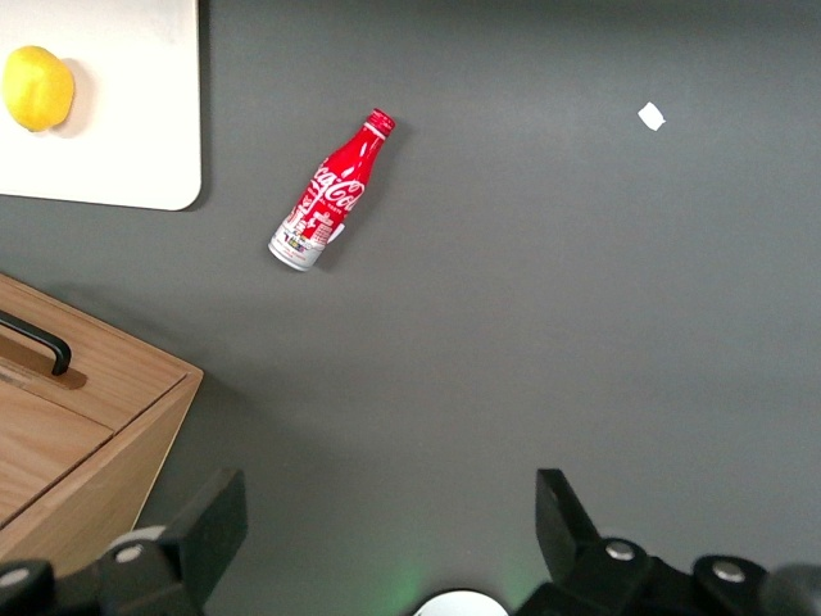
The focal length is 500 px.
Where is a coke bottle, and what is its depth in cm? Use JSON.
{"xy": [331, 194], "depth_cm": 50.2}
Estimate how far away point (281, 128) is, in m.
0.541
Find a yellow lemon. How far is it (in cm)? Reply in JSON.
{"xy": [37, 89], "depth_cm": 48.8}
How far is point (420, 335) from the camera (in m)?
0.600
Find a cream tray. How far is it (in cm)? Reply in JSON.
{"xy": [143, 143], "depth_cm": 54.0}
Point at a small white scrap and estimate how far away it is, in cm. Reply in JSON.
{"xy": [651, 118], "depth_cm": 54.2}
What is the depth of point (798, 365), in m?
0.618
